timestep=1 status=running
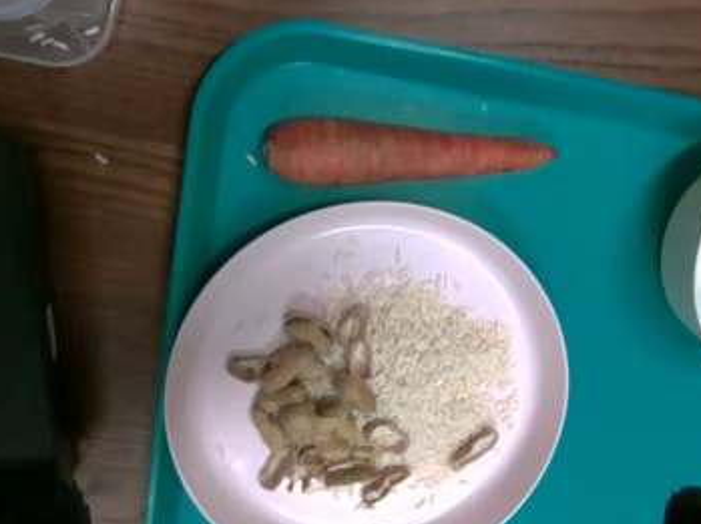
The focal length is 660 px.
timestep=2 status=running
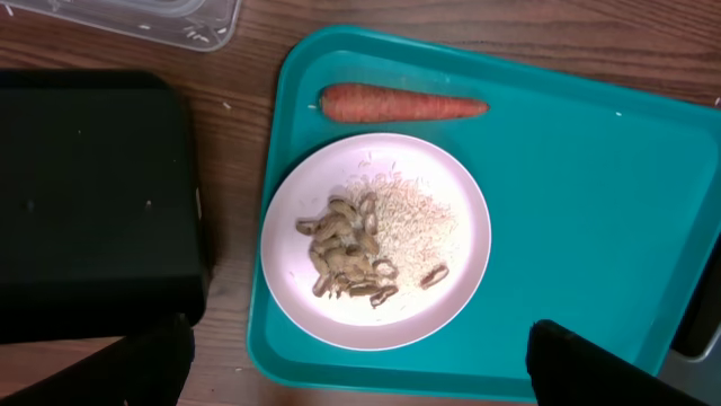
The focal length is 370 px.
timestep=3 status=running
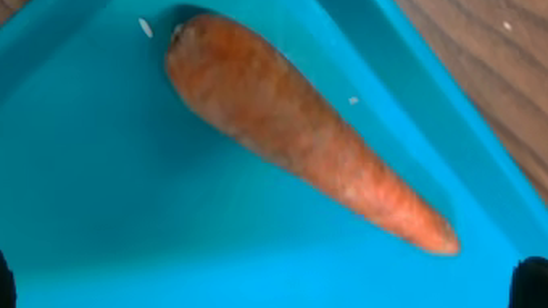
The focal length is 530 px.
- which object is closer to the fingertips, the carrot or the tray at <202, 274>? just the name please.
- The carrot
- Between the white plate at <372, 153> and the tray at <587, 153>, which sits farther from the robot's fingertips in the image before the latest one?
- The tray
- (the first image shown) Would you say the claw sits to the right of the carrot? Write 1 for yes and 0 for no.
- 1
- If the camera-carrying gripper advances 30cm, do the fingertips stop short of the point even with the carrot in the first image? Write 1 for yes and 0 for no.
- 0
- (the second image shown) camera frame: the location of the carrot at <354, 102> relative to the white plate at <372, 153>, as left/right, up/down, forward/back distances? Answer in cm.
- Left by 1.4cm, up by 3.5cm and back by 2.1cm
